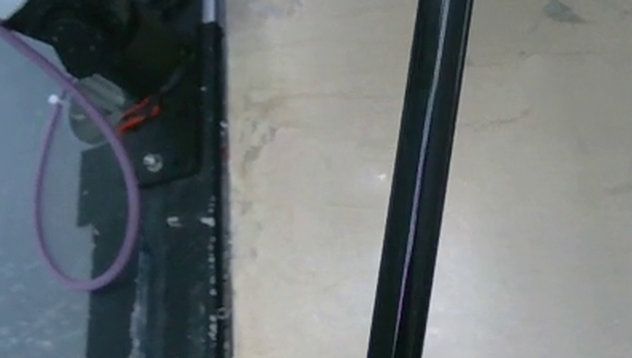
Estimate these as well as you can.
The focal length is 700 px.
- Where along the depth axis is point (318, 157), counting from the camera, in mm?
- About 479 mm.
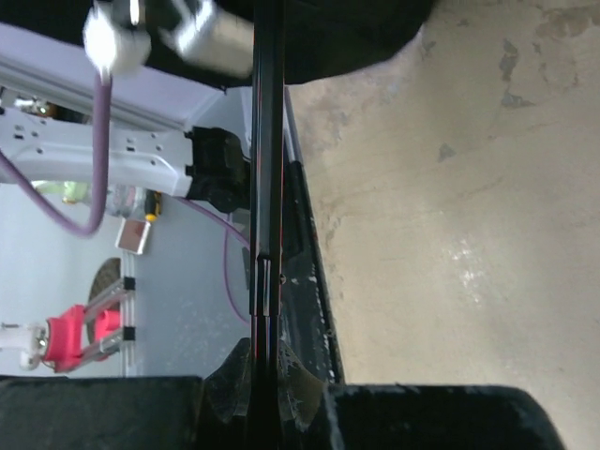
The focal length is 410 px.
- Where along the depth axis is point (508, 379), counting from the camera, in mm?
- About 332 mm.
